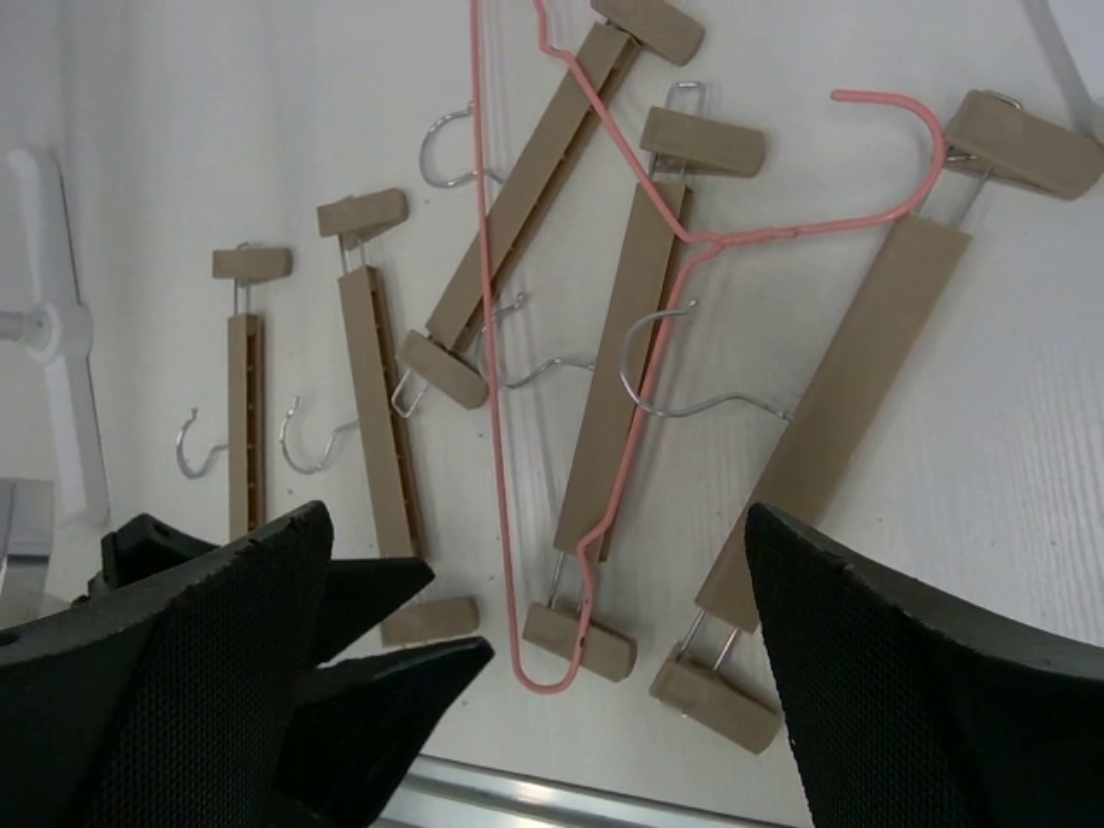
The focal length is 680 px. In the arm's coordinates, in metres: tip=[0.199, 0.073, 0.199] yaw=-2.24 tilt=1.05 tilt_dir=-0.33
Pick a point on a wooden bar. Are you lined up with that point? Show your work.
Wooden bar: pixel (915, 266)
Going straight down, the gripper lands at: (743, 494)
Offset right in the picture ≈ 0.075 m
Offset up in the picture ≈ 0.092 m
Picture right, in the arm's axes = (cos(yaw), sin(yaw)) = (cos(-2.24), sin(-2.24)) = (-0.620, -0.784)
Picture up, in the arm's axes = (-sin(yaw), cos(yaw)) = (0.784, -0.620)
Move = offset right × picture right + offset up × picture up = 0.075 × (-0.620, -0.784) + 0.092 × (0.784, -0.620) = (0.026, -0.116) m
Goal = tip + move = (0.199, 0.073) + (0.026, -0.116) = (0.225, -0.043) m
Length of the move = √(0.026² + (-0.116)²) = 0.119 m
Lined up (within 0.02 m)? 0.119 ≥ 0.02, so no
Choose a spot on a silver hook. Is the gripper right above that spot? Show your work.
Silver hook: pixel (642, 323)
Going straight down, the gripper lands at: (743, 494)
Offset right in the picture ≈ -0.033 m
Offset up in the picture ≈ 0.076 m
Picture right, in the arm's axes = (cos(yaw), sin(yaw)) = (cos(-2.24), sin(-2.24)) = (-0.620, -0.784)
Picture up, in the arm's axes = (-sin(yaw), cos(yaw)) = (0.784, -0.620)
Move = offset right × picture right + offset up × picture up = -0.033 × (-0.620, -0.784) + 0.076 × (0.784, -0.620) = (0.080, -0.021) m
Goal = tip + move = (0.199, 0.073) + (0.080, -0.021) = (0.279, 0.052) m
Length of the move = √(0.080² + (-0.021)²) = 0.083 m
Lined up (within 0.02 m)? 0.083 ≥ 0.02, so no
